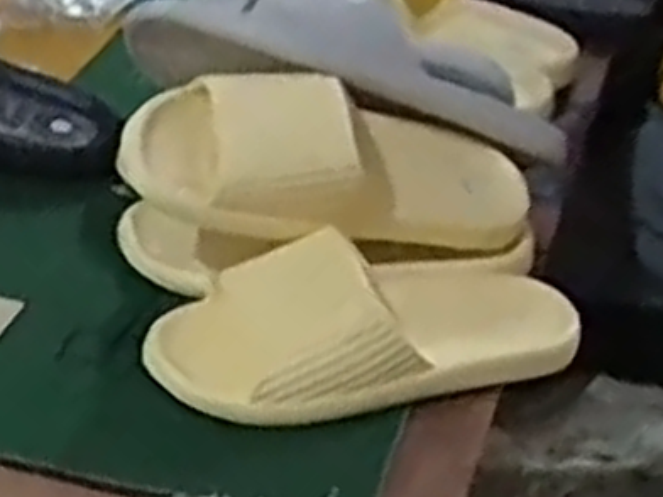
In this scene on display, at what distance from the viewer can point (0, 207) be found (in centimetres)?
85.5

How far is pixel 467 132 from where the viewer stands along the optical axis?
0.841 meters

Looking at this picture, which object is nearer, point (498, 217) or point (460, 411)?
point (460, 411)

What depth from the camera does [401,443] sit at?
67.3 centimetres

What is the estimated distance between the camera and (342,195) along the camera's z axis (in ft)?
2.460

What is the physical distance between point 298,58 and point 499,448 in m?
0.278

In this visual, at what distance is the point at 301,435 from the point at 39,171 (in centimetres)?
30.7

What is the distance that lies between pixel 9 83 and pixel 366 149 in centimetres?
30.2

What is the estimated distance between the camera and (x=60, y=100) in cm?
94.0

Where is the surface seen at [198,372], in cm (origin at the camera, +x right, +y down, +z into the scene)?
(-7.2, 6.8, 69.8)

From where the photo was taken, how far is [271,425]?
0.693 metres

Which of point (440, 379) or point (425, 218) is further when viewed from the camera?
point (425, 218)

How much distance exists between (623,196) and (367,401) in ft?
1.890

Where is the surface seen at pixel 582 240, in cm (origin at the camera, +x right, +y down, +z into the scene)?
(23.9, -0.7, 121.7)

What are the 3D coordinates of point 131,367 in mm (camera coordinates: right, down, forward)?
(-115, 69, 738)

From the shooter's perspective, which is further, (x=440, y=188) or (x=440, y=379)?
(x=440, y=188)

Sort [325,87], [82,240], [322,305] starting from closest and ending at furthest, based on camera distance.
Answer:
[322,305] → [325,87] → [82,240]

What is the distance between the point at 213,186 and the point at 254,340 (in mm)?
99

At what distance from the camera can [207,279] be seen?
0.779 metres

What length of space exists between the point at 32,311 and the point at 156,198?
0.122 metres

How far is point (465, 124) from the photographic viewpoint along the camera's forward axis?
840mm

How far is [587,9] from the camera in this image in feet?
3.941

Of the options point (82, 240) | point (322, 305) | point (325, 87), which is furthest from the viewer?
point (82, 240)
